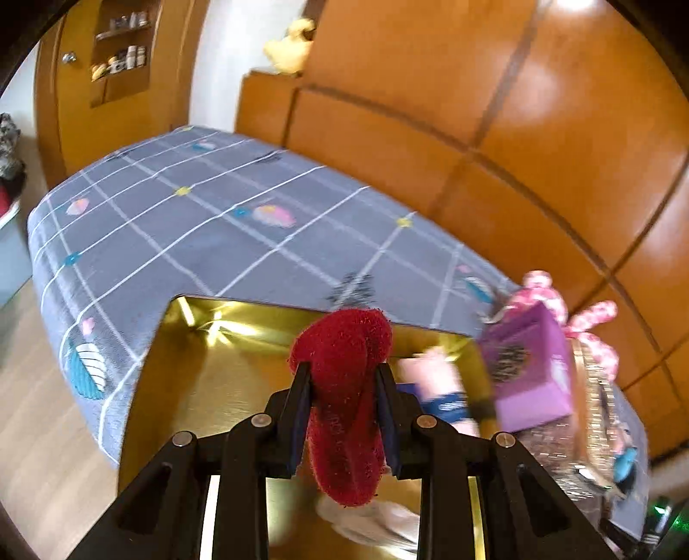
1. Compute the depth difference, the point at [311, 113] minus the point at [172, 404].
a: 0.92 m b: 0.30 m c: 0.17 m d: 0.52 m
b
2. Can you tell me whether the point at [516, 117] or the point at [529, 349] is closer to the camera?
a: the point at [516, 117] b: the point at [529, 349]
b
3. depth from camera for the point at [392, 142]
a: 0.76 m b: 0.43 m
b
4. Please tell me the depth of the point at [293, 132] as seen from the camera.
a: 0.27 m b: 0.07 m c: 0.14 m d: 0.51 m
d
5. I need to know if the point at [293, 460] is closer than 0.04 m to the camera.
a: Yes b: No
b
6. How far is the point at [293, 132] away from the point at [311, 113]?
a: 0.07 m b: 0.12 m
a
